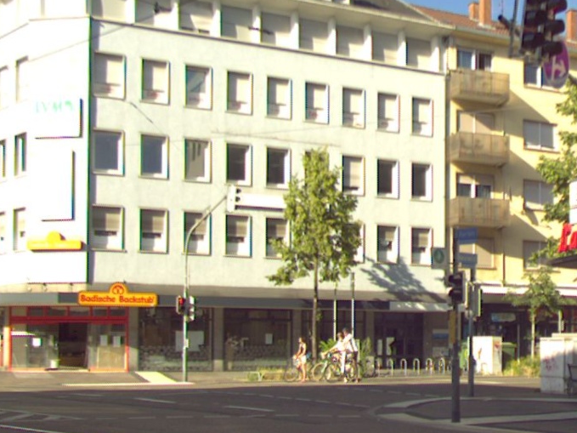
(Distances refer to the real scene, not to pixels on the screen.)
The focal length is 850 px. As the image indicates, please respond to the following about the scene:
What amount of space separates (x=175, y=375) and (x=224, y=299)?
3878 mm

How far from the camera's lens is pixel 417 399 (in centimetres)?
2231

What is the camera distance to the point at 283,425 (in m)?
14.9

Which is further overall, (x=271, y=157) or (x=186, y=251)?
(x=271, y=157)

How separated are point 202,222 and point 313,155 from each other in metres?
5.86

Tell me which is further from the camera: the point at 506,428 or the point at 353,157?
the point at 353,157

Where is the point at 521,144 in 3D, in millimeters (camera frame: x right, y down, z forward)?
(11942, -3613, 42961)

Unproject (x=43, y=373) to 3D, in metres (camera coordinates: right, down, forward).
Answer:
(-10.12, 6.41, 36.20)

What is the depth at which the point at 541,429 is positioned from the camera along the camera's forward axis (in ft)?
46.9

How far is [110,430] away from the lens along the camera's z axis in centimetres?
1375

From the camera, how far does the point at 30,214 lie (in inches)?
1419

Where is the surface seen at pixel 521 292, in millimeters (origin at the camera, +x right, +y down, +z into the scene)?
(11189, 3487, 39695)

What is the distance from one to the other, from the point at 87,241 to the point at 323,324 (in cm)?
1070

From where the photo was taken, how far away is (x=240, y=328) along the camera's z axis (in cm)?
4574

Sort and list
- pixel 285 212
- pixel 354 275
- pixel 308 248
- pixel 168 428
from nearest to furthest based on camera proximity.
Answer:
pixel 168 428, pixel 308 248, pixel 285 212, pixel 354 275

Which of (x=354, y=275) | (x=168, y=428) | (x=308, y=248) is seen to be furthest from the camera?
(x=354, y=275)

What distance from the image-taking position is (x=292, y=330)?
124 ft

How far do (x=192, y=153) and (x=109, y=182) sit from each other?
16.6 ft

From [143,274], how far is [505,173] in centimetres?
1863

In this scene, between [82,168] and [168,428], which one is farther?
[82,168]

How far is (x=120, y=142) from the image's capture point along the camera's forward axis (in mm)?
36667

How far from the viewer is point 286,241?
3837 centimetres

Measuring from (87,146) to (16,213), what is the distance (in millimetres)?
4427
